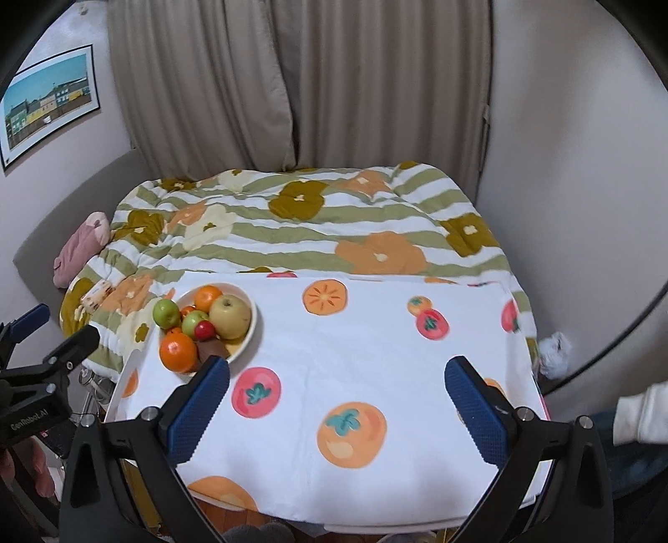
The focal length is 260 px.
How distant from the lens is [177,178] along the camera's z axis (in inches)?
53.51

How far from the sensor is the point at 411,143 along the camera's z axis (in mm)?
1188

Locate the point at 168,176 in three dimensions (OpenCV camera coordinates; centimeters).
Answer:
(-110.8, -73.4, 134.3)

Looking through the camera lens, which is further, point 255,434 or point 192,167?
point 192,167

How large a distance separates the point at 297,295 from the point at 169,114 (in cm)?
148.2

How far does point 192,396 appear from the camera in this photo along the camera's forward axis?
7.7 cm

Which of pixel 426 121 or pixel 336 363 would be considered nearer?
pixel 336 363

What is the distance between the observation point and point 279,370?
370mm

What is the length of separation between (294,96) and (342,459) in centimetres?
138.7

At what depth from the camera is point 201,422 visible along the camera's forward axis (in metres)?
0.079

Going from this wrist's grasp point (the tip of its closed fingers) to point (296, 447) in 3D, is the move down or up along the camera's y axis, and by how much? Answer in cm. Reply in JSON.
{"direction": "down", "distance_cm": 17.6}

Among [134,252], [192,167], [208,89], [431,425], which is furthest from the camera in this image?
[192,167]

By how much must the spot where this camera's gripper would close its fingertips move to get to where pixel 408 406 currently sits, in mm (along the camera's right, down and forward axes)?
(103, 132, 190)

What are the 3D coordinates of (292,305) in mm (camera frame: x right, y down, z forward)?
(-75, 35, 456)

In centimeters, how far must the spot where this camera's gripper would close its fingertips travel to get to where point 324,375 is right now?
25.2

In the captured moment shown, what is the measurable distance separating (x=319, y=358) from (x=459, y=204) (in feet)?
2.947

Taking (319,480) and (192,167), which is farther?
(192,167)

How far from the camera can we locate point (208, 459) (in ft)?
0.875

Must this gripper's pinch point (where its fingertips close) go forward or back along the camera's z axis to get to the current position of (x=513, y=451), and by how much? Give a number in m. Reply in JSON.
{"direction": "back", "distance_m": 0.081}

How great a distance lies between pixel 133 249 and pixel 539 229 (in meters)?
1.684

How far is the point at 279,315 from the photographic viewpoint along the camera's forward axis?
1.448 feet

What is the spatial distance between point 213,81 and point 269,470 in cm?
155.3

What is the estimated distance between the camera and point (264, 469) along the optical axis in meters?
0.263

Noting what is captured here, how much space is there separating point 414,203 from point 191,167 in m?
1.366

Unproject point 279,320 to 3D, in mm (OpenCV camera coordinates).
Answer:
(-93, 60, 433)

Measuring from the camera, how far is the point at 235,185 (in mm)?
1222

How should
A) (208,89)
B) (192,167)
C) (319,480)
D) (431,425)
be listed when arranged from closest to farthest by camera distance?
1. (319,480)
2. (431,425)
3. (208,89)
4. (192,167)
